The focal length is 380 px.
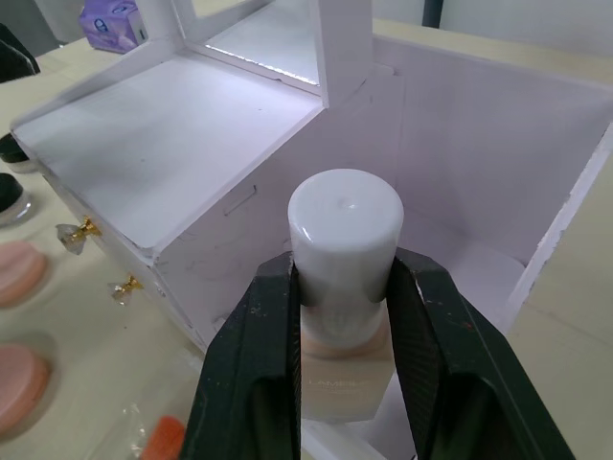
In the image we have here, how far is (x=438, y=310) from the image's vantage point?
0.068 metres

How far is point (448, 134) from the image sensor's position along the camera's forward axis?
0.234m

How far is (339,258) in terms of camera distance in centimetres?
7.7

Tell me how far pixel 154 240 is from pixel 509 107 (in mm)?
187

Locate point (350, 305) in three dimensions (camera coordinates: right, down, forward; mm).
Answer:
(10, 18, 87)

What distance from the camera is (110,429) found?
0.212 meters

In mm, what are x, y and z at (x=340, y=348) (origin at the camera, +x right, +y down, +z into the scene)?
(9, 32, 99)

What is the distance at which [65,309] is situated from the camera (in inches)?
10.75

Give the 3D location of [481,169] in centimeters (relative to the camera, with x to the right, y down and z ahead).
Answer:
(10.5, -3.6, 22.9)

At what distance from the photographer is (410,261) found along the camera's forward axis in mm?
85

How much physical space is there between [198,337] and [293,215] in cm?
14.7

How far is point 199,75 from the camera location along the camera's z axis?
24.6 centimetres

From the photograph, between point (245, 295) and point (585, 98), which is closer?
point (245, 295)

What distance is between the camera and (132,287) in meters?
0.245

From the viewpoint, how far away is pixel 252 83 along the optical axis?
22.9 cm

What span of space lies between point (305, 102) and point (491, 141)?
108mm

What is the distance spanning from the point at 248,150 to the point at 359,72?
72mm

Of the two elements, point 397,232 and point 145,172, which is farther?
point 145,172

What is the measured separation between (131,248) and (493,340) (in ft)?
0.457

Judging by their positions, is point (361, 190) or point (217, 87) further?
point (217, 87)

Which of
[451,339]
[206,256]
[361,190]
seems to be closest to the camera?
[451,339]

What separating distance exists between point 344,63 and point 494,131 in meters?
0.094

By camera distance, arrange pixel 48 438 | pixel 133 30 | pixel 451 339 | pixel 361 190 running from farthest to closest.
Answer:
pixel 133 30 > pixel 48 438 > pixel 361 190 > pixel 451 339
